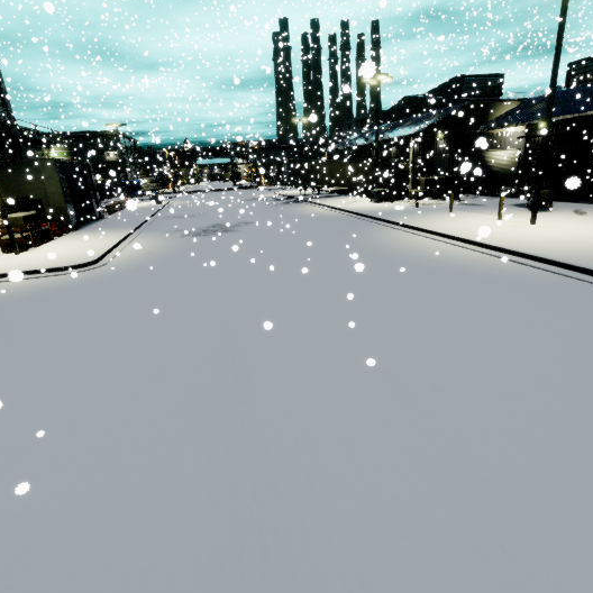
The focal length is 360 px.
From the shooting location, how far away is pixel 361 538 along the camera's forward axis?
3.54m

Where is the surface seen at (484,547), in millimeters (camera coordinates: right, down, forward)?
(1769, 2354, 3373)

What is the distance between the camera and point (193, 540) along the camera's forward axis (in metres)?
3.66

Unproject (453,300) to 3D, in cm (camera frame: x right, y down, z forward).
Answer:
(407, 10, 928)

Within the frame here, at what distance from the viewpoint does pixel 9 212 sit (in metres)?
23.5

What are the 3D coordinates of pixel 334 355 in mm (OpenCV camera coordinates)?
(738, 1142, 6991)

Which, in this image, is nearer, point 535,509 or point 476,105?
point 535,509

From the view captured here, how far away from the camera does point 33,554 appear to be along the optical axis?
3.66 metres

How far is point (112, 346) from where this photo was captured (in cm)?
807

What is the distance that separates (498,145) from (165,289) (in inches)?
1357

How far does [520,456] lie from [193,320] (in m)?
7.32

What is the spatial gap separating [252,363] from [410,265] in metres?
7.88

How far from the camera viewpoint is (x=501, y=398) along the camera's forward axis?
5.42m

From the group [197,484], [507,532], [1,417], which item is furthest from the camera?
[1,417]

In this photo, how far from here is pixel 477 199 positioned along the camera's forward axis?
29719 mm

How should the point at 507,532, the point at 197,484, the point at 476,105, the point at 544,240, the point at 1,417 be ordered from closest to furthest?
the point at 507,532 → the point at 197,484 → the point at 1,417 → the point at 544,240 → the point at 476,105

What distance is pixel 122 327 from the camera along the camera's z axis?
9.09 meters

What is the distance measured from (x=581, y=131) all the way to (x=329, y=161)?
21.7 m

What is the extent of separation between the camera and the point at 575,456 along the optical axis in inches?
169

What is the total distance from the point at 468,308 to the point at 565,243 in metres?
7.56

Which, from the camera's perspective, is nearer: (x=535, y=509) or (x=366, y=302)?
(x=535, y=509)

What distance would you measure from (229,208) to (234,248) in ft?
103
